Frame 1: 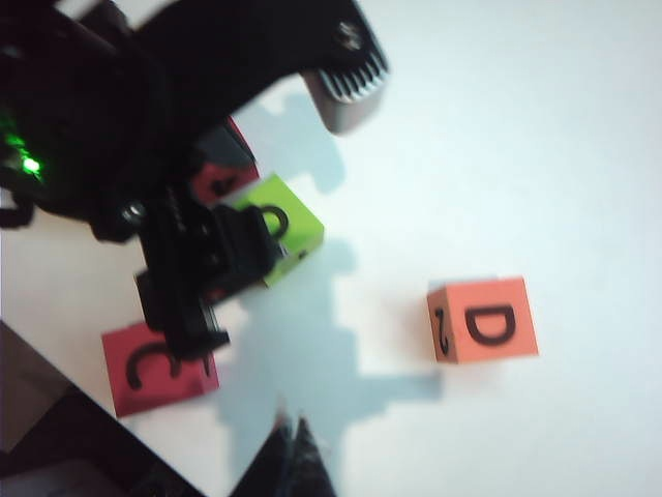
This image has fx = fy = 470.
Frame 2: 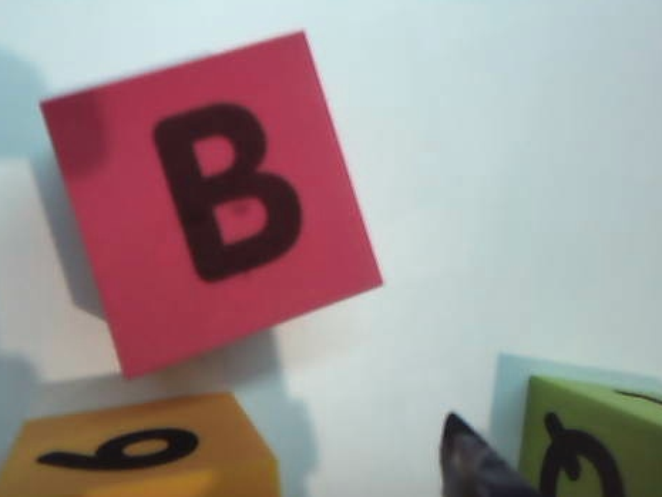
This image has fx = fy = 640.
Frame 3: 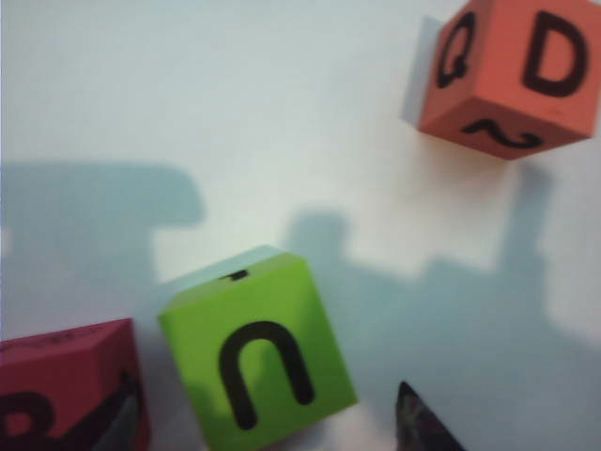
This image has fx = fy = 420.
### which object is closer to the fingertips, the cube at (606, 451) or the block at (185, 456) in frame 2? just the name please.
block

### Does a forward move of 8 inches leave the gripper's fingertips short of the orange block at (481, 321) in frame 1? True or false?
false

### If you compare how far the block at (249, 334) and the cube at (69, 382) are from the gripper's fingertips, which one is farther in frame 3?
cube

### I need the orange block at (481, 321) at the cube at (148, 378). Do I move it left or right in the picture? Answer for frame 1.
left

